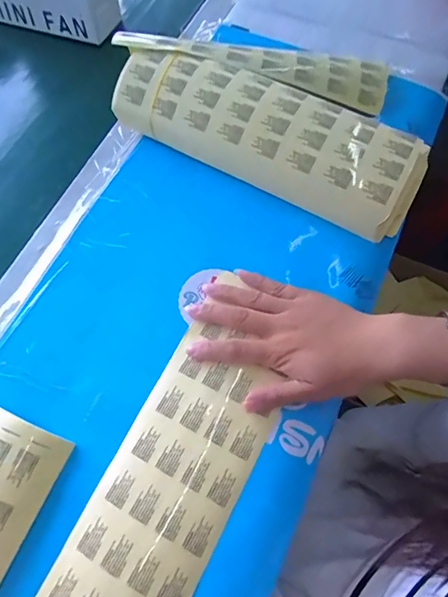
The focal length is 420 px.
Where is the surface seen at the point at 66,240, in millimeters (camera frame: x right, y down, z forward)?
(-156, -57, 420)

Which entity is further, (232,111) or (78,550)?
(232,111)

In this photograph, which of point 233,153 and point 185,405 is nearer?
point 185,405

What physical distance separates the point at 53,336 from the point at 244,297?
0.177 meters

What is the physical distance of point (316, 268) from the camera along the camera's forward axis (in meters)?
0.419

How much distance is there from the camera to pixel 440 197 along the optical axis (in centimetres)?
68.3

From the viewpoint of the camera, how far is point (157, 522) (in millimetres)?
313

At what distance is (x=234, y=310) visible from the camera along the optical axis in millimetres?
362

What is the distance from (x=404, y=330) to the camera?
329 millimetres

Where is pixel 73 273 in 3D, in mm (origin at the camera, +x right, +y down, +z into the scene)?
(-144, -24, 406)

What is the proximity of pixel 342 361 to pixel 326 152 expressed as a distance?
195mm

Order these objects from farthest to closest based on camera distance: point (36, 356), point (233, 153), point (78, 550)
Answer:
point (233, 153)
point (36, 356)
point (78, 550)

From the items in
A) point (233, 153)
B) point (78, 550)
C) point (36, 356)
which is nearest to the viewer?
point (78, 550)

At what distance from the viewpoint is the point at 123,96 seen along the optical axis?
1.439 feet

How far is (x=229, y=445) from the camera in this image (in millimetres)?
337

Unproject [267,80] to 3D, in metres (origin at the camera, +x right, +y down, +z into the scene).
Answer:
(0.044, -0.223, 0.433)

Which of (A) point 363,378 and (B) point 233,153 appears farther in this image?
(B) point 233,153

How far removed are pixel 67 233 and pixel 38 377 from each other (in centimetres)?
14.8

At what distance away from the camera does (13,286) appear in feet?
1.349

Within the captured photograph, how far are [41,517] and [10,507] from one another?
0.086 feet

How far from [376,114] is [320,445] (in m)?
0.360

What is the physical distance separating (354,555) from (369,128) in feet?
1.256

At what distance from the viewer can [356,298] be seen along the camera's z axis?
1.286ft
